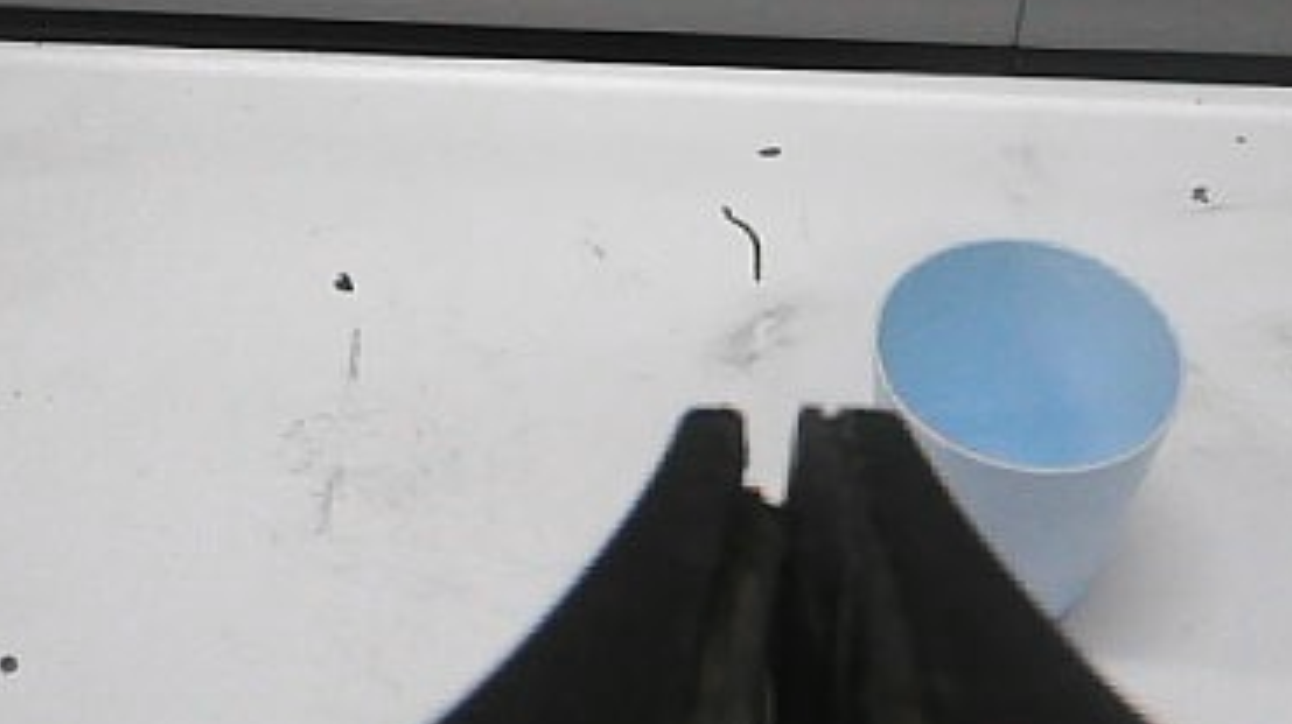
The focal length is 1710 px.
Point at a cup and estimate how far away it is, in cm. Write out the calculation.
Pixel: (1031, 365)
Endpoints: (943, 253), (1129, 499)
Size in pixels = √((1129 - 943)² + (499 - 253)²) = 308 px
Physical size ≈ 7.7 cm
Depth = focal length × physical size / size in pixels = 1710 × 7.7 / 308 = 42.8 cm
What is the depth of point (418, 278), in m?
0.53
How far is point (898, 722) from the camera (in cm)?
8.5
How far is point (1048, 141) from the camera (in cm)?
60.1
